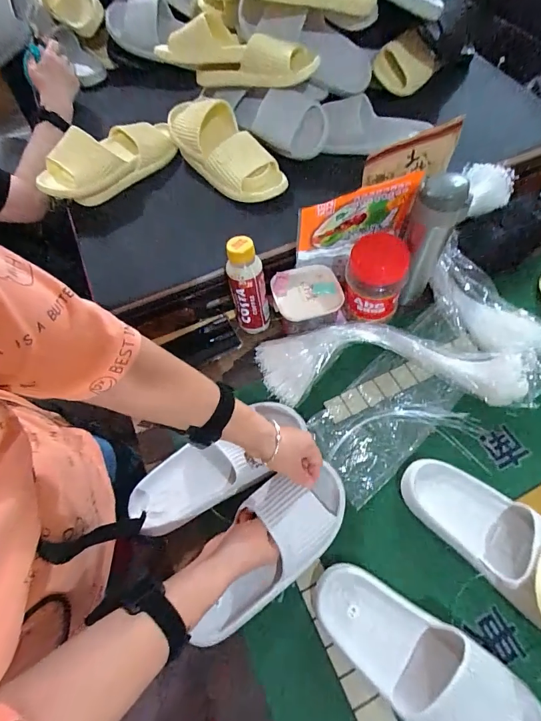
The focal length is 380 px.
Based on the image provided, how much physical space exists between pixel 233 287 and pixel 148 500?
32.8 cm

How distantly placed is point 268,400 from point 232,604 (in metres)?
0.27

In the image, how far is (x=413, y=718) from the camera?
0.39 meters

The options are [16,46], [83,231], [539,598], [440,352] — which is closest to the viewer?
[539,598]

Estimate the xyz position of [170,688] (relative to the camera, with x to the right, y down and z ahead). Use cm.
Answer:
(-23.7, 78.0, 90.6)

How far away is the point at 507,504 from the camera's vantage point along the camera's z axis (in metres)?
0.50

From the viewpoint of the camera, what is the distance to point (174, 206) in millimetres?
703

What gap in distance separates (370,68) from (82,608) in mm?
1002

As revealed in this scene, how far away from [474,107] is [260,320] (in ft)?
2.35

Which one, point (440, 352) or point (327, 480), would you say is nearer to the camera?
point (327, 480)

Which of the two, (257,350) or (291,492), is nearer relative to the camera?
(291,492)

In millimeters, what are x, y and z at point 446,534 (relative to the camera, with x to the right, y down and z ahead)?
(223, 220, 483)

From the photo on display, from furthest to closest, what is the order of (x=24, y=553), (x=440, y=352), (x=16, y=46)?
(x=16, y=46) → (x=440, y=352) → (x=24, y=553)

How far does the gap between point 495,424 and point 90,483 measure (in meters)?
0.56

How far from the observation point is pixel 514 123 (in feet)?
3.06

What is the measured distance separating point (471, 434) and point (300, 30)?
0.78 metres

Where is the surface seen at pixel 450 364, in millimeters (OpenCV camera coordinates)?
(279, 7, 590)

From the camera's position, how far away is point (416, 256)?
1.981 ft

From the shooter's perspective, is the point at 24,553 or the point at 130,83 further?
the point at 130,83

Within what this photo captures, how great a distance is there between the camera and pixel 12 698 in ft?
0.86

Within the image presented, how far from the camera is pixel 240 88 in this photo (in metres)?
0.72

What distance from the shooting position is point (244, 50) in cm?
67.5

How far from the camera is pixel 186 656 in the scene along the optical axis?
93.6 centimetres
